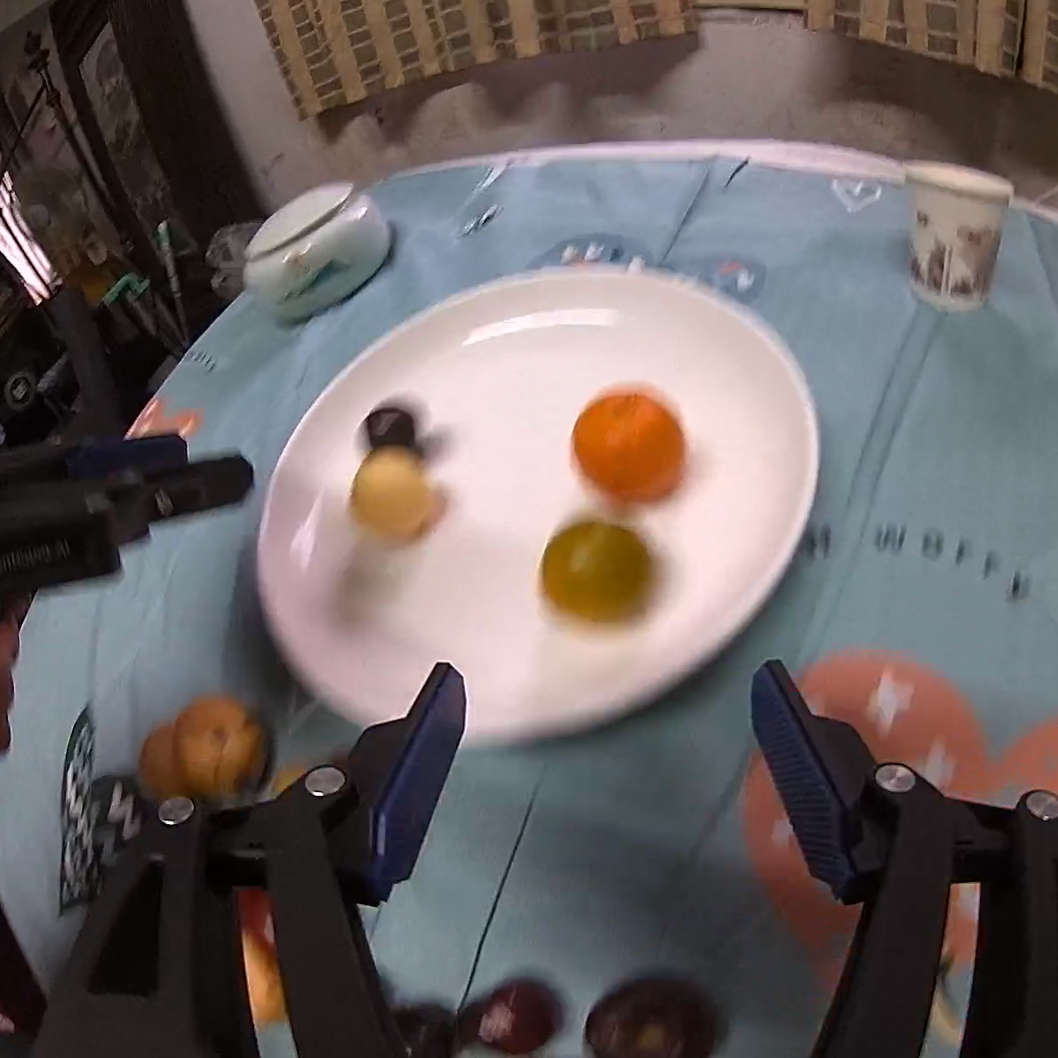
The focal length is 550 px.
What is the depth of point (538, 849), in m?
0.163
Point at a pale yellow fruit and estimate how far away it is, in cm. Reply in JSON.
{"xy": [392, 492], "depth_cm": 21.0}
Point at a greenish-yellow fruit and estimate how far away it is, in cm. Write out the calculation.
Pixel: (597, 573)
Endpoints: (540, 571), (655, 571)
Apparent span = 655 - 540 = 115 px
True span ≈ 4.0 cm
Distance from the camera = focal length * true span / apparent span = 550 * 4.0 / 115 = 19.1 cm
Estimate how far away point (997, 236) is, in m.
0.222
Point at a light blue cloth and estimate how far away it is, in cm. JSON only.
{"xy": [1019, 451], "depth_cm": 20.6}
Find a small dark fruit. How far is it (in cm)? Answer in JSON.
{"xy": [392, 426], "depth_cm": 23.8}
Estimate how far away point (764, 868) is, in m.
0.147
